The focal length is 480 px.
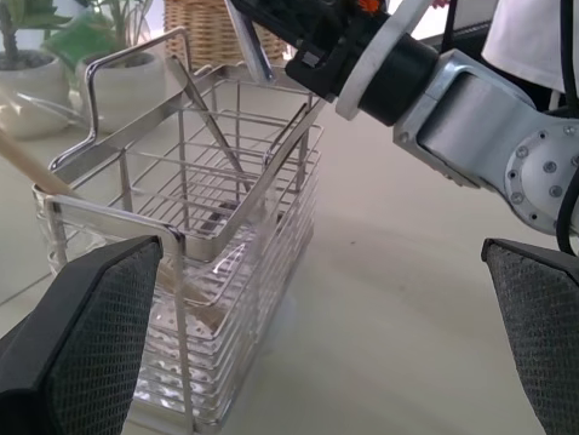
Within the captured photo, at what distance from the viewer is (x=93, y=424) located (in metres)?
0.067

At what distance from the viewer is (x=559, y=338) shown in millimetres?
76

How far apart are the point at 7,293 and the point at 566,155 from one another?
350 millimetres

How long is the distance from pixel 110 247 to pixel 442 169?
20.4 cm

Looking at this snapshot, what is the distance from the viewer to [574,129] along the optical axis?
220 mm

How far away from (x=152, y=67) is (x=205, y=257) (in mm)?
429

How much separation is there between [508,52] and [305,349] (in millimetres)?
844

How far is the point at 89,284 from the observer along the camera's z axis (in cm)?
7.0

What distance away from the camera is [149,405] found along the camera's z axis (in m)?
0.248

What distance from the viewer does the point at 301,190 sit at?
0.979ft

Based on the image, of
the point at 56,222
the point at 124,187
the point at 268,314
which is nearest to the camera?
the point at 56,222

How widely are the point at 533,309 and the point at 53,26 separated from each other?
1.905ft

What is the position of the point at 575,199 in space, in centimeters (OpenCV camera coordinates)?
(12.7, -0.8, 21.4)

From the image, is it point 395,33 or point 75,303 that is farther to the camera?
point 395,33

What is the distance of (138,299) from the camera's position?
0.086m

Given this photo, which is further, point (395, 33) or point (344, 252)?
point (344, 252)

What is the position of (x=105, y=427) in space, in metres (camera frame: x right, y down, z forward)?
(-0.027, 0.031, 0.070)

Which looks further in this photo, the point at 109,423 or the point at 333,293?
the point at 333,293

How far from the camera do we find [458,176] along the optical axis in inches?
9.91

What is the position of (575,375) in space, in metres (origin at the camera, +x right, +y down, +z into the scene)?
(0.043, 0.024, 0.072)

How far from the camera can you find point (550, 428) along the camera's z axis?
8.0 cm

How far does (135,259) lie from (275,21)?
18.4 centimetres

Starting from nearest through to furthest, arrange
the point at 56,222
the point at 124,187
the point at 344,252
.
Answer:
1. the point at 56,222
2. the point at 124,187
3. the point at 344,252
